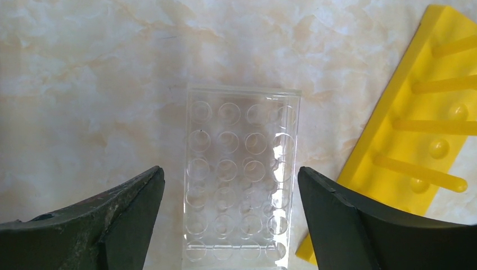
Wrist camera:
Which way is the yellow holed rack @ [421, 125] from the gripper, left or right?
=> right
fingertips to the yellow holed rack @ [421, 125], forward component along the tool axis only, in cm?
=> 3.2 centimeters
